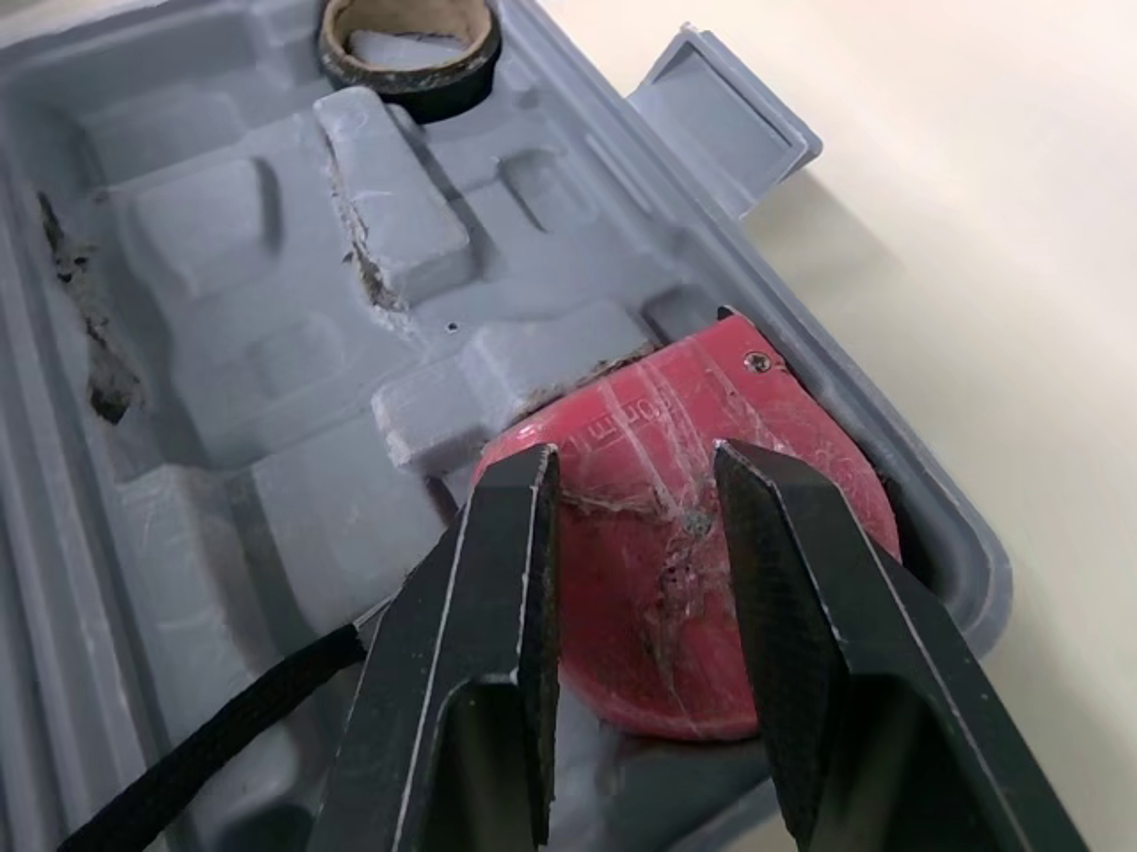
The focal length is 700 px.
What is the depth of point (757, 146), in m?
0.133
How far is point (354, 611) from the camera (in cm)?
10.5
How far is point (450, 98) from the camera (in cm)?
15.6
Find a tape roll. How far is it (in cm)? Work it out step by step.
Location: (445, 89)
Edge pixels: (320, 62), (494, 62)
Span in pixels = 494 − 320 = 174 px
Physical span ≈ 4.0 cm
Distance = focal length × physical span ÷ span in pixels = 700 × 4.0 ÷ 174 = 16.1 cm
